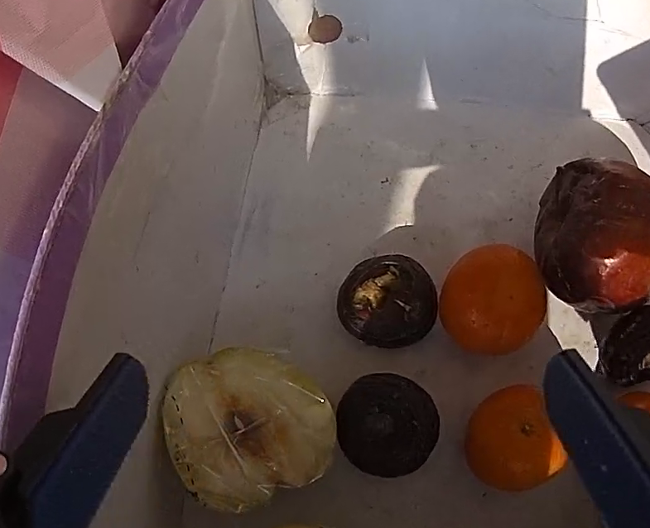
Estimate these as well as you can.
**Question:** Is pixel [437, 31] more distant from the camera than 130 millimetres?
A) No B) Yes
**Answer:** B

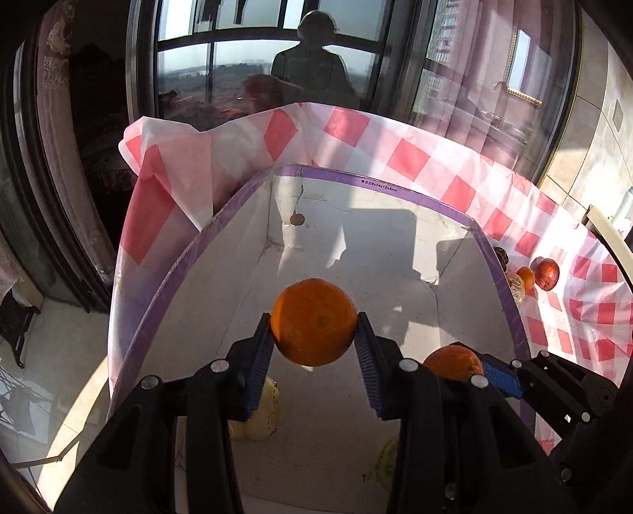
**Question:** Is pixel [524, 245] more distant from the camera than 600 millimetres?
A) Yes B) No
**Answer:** B

